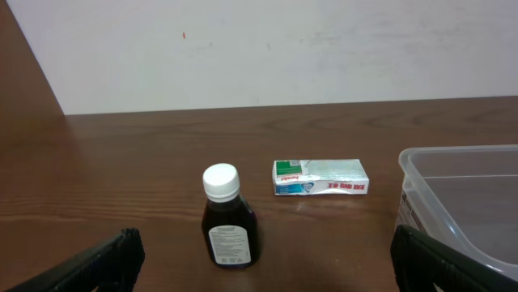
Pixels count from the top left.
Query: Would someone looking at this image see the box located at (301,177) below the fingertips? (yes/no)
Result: no
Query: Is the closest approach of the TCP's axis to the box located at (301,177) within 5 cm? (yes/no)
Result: no
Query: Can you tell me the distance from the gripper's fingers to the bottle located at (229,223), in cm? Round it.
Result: about 14 cm
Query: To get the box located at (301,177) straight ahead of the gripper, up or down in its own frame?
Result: down
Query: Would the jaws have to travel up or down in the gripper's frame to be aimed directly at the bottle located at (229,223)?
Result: down
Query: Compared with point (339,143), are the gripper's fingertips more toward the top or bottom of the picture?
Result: bottom
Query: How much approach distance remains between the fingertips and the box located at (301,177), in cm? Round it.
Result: about 21 cm
